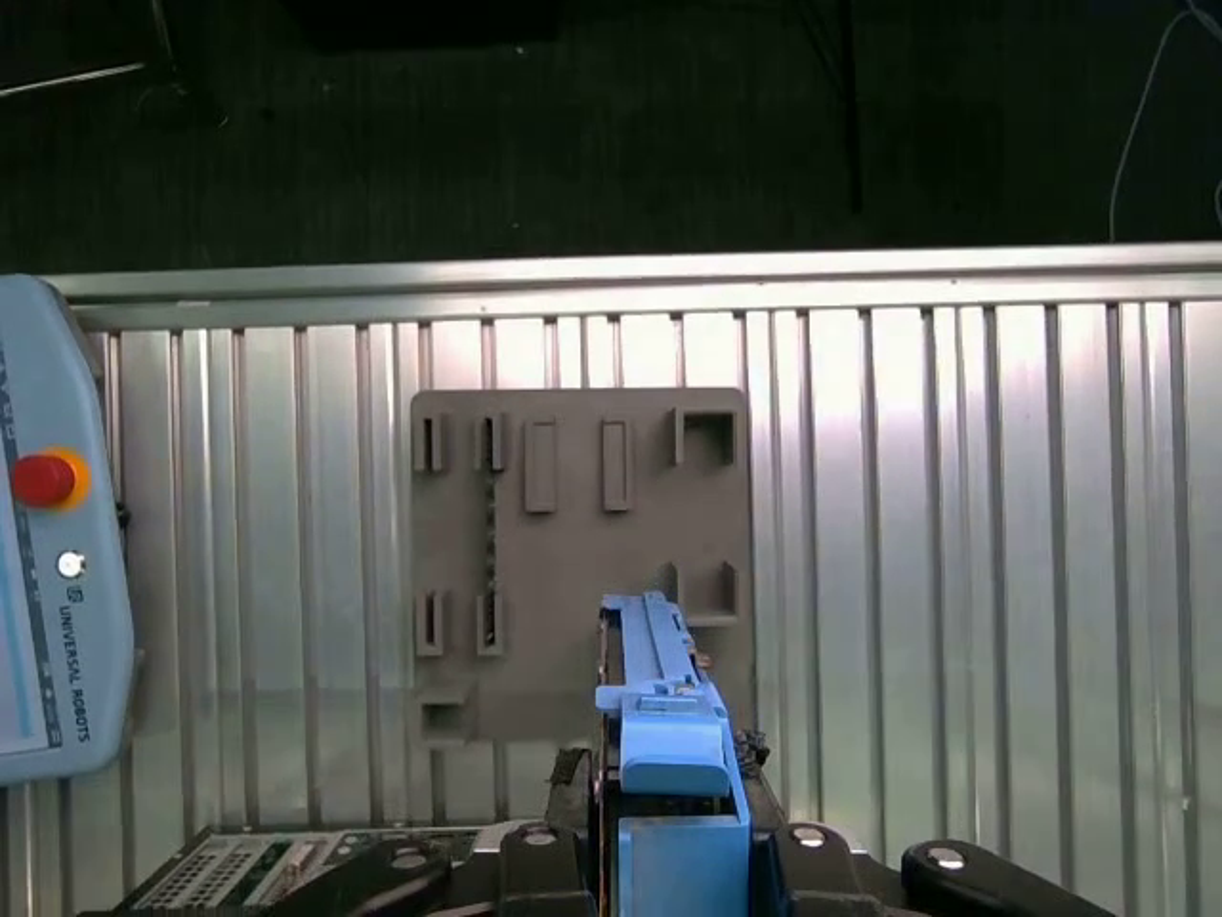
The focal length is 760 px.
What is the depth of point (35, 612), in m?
0.437
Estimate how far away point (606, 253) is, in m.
1.296
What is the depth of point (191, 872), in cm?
41.8
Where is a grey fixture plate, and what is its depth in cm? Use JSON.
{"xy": [575, 554], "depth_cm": 46.3}
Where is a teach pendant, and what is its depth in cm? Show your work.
Location: (48, 575)
Opposite edges: (67, 306), (67, 776)
Apparent size = 776 − 306 = 470 px
Real size ≈ 27.7 cm
Distance = focal length × real size / apparent size = 760 × 27.7 / 470 = 44.8 cm
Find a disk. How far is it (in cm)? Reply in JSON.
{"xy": [659, 717], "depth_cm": 13.6}
